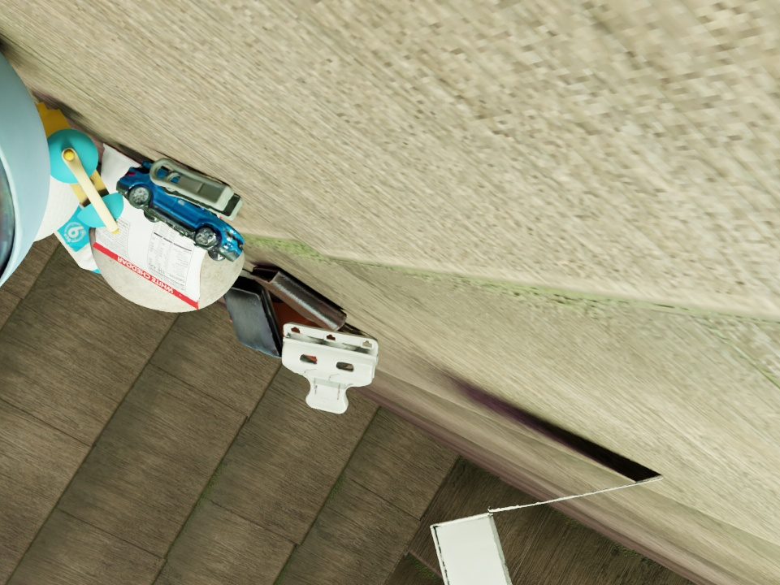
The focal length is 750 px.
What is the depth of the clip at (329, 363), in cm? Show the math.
Edge pixels: (281, 362), (377, 362)
Real size ≈ 12.8 cm
Apparent size = 377 − 281 = 96 px
Depth = focal length × real size / apparent size = 750 × 12.8 / 96 = 100.0 cm
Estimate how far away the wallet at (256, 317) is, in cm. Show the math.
Edge pixels: (242, 276), (270, 355)
Real size ≈ 11.8 cm
Apparent size = √((270 − 242)² + (355 − 276)²) = 84 px
Depth = focal length × real size / apparent size = 750 × 11.8 / 84 = 105.4 cm
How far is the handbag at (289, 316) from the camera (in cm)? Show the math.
Edge pixels: (234, 299), (334, 309)
Real size ≈ 15.0 cm
Apparent size = √((334 − 234)² + (309 − 299)²) = 100 px
Depth = focal length × real size / apparent size = 750 × 15.0 / 100 = 112.5 cm
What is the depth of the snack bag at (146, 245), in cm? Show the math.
Edge pixels: (103, 154), (232, 280)
Real size ≈ 17.5 cm
Apparent size = √((232 − 103)² + (280 − 154)²) = 180 px
Depth = focal length × real size / apparent size = 750 × 17.5 / 180 = 72.9 cm
